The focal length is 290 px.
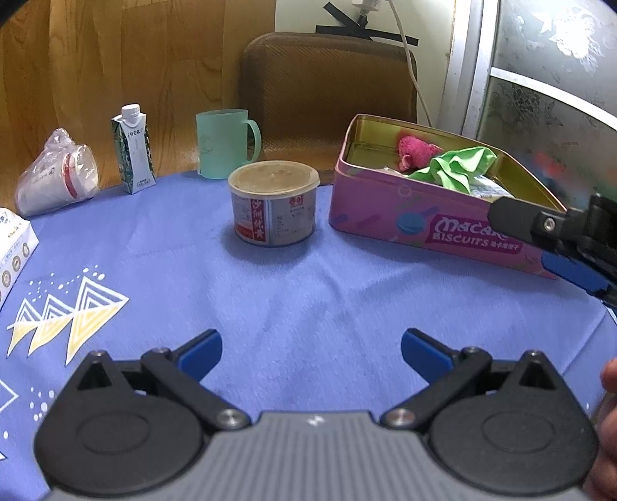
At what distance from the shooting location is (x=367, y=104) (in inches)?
18.80

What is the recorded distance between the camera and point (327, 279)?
220mm

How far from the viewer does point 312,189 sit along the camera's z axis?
0.238 m

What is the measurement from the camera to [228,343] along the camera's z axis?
0.169 m

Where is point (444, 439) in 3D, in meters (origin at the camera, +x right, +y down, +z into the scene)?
(0.027, 0.037, 0.047)

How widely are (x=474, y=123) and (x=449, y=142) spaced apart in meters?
0.181

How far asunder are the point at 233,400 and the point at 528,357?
14.2cm

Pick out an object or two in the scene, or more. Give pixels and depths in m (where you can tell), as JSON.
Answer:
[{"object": "pink plush", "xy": [415, 152], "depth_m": 0.412}, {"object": "white box", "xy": [14, 246]}]

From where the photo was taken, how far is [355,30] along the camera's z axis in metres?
0.396

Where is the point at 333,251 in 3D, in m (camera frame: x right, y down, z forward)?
(0.016, -0.010, 0.248)

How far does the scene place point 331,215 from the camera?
10.78 inches

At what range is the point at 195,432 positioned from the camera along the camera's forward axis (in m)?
0.050

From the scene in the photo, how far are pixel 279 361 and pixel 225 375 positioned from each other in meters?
0.033

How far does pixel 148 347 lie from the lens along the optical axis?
0.159m

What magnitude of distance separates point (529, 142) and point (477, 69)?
21.3 cm

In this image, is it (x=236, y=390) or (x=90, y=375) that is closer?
(x=90, y=375)

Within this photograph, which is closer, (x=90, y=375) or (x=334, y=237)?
(x=90, y=375)

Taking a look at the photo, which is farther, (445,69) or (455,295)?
(445,69)
